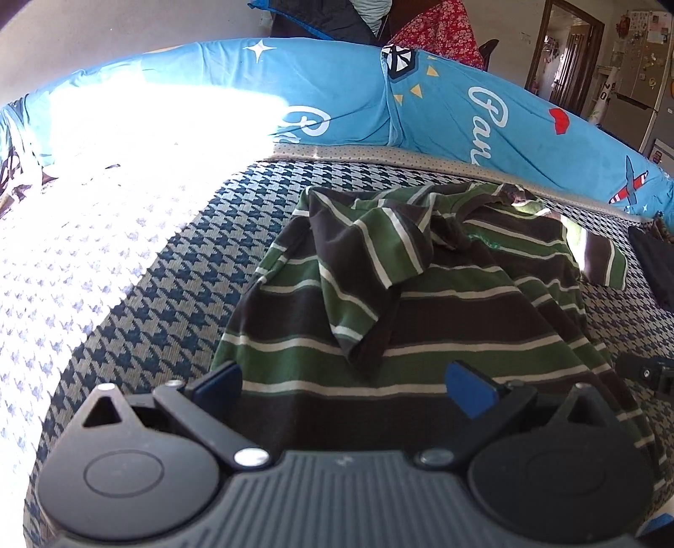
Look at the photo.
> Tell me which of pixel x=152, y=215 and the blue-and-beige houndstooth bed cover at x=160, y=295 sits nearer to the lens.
The blue-and-beige houndstooth bed cover at x=160, y=295.
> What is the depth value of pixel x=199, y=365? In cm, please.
19 cm.
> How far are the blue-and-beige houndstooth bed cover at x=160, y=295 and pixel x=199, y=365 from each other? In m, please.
0.08 m.
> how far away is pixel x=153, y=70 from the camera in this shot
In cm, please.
32 cm.
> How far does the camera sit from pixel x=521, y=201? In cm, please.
38 cm.
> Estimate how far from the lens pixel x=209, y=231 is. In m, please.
0.28 m.
